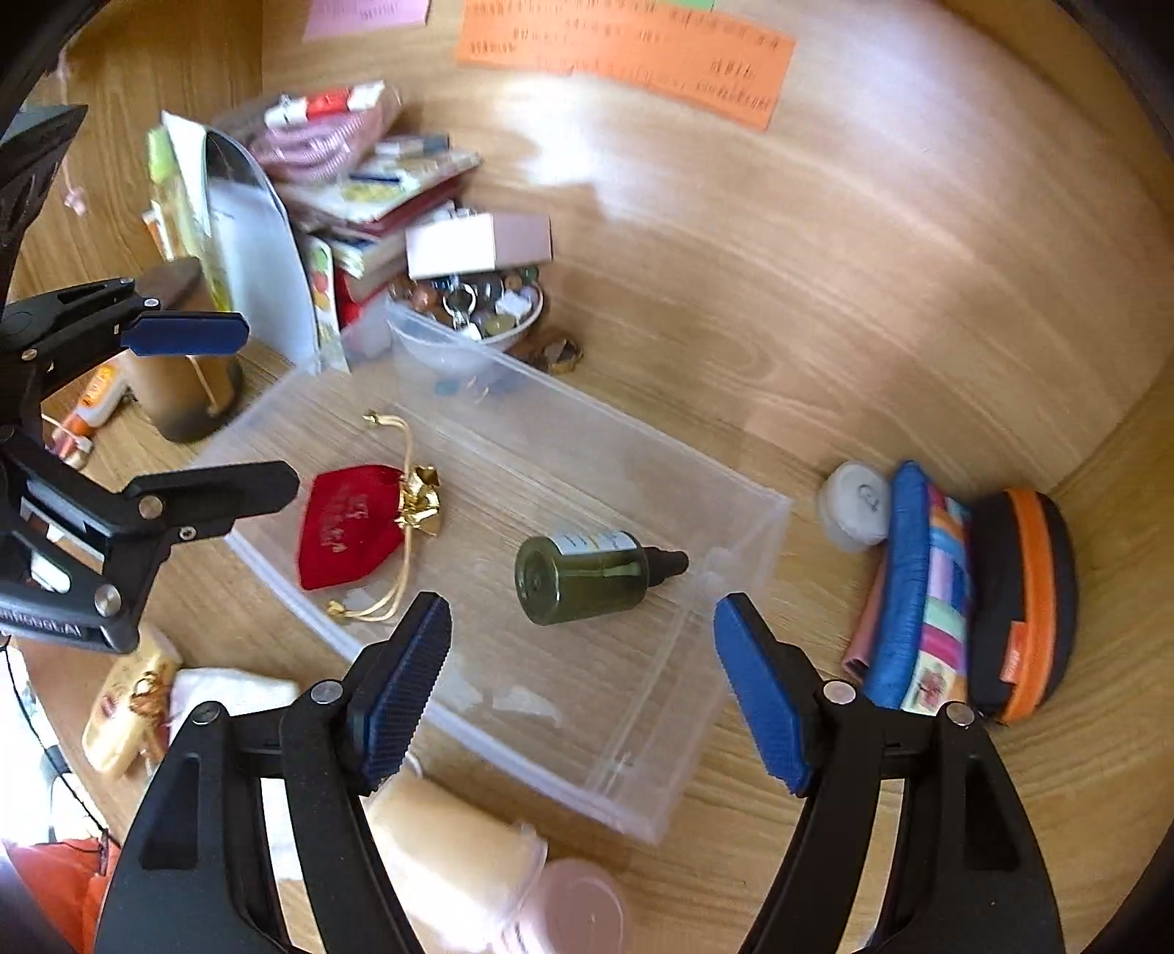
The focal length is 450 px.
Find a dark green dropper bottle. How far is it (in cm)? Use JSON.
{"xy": [587, 577], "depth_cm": 19.2}
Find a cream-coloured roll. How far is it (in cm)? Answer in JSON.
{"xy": [447, 851], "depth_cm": 11.4}
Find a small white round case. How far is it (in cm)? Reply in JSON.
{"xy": [855, 505], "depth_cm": 27.8}
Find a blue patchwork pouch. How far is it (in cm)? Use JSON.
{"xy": [916, 595], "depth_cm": 20.5}
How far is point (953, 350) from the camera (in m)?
0.203
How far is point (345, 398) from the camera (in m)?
0.291
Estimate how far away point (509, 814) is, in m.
0.173
